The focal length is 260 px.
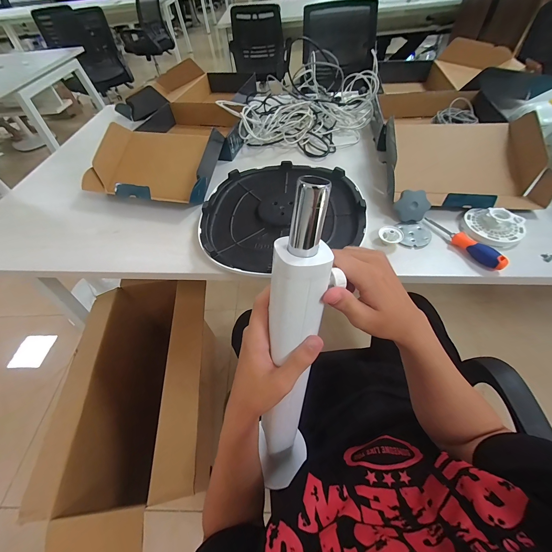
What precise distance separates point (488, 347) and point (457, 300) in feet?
0.915

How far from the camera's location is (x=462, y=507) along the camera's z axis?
24.0cm

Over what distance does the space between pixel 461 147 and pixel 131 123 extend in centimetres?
123.8

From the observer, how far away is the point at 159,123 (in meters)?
1.015

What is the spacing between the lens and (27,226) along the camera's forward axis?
2.367 ft

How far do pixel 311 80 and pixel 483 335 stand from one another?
1.417 m

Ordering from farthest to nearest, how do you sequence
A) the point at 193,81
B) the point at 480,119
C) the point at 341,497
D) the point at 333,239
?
the point at 193,81
the point at 480,119
the point at 333,239
the point at 341,497

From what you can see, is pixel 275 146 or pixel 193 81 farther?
pixel 193 81

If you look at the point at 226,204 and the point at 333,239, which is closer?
the point at 333,239

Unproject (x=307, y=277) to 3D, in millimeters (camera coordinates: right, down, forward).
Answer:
(25, 1, 200)

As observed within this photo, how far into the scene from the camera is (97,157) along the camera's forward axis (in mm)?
758

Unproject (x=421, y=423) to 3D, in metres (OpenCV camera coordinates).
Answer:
(0.206, 0.209, 0.366)

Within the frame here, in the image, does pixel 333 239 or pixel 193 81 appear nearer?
pixel 333 239

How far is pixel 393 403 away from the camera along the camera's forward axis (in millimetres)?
448

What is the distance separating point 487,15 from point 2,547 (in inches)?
152.51

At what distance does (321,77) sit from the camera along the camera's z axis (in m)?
0.955

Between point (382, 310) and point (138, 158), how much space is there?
89.6 centimetres

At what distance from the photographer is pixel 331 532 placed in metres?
0.253

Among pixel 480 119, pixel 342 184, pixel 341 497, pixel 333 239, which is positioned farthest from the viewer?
pixel 480 119

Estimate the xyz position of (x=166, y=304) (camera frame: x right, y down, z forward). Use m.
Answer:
(-0.443, 0.115, 1.042)

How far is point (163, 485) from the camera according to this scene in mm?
561

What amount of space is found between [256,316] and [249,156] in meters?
0.774

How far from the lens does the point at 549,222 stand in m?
0.571
